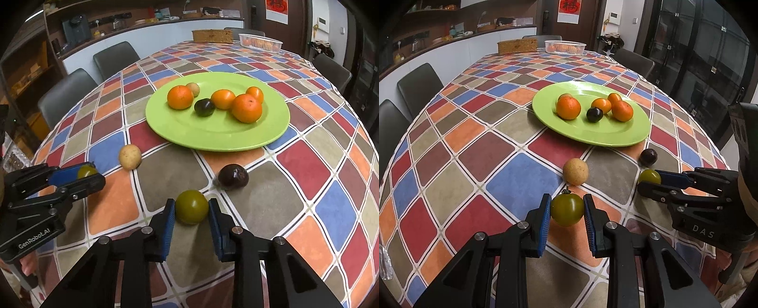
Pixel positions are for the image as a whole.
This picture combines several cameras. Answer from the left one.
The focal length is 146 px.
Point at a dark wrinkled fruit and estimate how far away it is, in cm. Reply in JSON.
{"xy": [233, 177], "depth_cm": 12.2}
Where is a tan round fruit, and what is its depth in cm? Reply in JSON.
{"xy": [130, 157], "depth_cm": 14.8}
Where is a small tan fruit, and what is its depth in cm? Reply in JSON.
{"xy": [194, 89], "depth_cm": 21.6}
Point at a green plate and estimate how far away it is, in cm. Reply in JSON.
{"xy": [213, 137], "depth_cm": 15.8}
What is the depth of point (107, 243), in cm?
6.1
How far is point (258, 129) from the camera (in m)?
0.160
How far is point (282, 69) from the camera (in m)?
0.346
